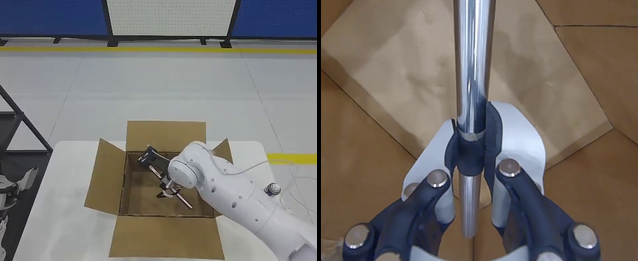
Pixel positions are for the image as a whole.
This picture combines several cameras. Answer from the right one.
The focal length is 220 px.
The point at (550, 48) from the shiny tapered metal rod near (472, 41), distance? A rough figure will do. Use a full sentence.
Between the point at (550, 48) and the shiny tapered metal rod near (472, 41), the distance is 16 cm.
Which lies at a shorter distance from the camera: the shiny tapered metal rod near (472, 41) or the point at (550, 48)? Use a full sentence.
Comparing the shiny tapered metal rod near (472, 41) and the point at (550, 48), the smaller distance from the camera belongs to the shiny tapered metal rod near (472, 41).
Distance of the point at (411, 237) from the lens? A rough figure will do. Use a full sentence.
As far as I can tell, the point at (411, 237) is 7 cm from the camera.
How far away does the point at (363, 104) sit from the point where this was shot? A rough figure will do. Use a full sentence.
As far as I can tell, the point at (363, 104) is 24 cm from the camera.
what depth is the point at (321, 110) at
A rough figure will do. Use a full sentence.
The camera's distance to the point at (321, 110) comes out to 19 cm.
Distance between the point at (369, 232) and the point at (494, 106) please
A rough figure will do. Use a full sentence.
Measured point to point, the point at (369, 232) and the point at (494, 106) are 7 cm apart.
